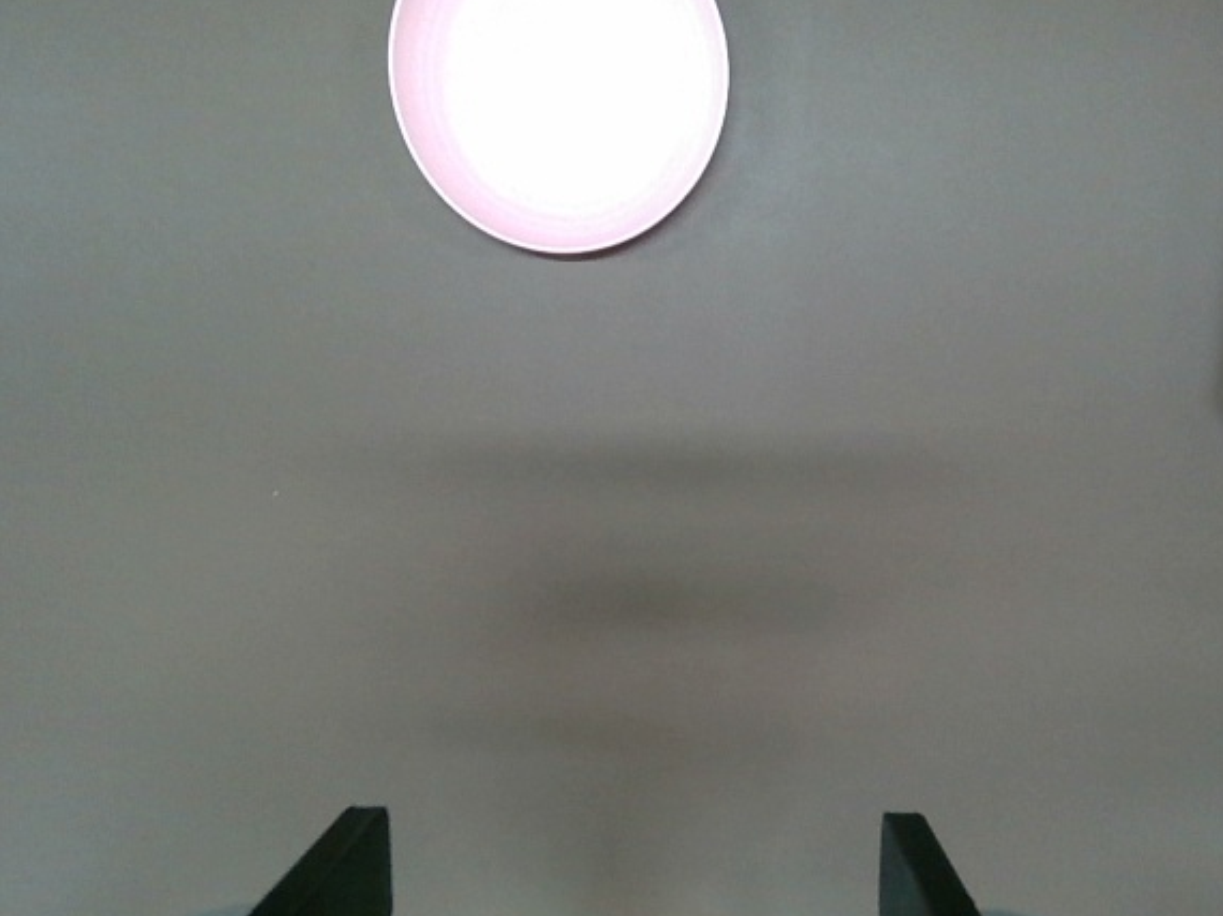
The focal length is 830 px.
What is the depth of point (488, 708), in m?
0.621
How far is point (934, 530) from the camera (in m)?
0.579
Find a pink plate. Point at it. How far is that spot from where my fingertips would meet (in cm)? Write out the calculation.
Where the fingertips would meet: pixel (638, 828), depth ≈ 16.4 cm
Pink plate: pixel (558, 112), depth ≈ 49.8 cm
Forward = object depth - fingertip depth = 49.8 - 16.4 = 33.4 cm
Right of the fingertips ≈ -6.9 cm
Down from the fingertips ≈ -30.4 cm
Straight-line distance = sqrt(forward^2 + right^2 + down^2) = sqrt(33.4^2 + (-6.9)^2 + (-30.4)^2) = 45.7 cm
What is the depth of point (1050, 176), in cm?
51.2
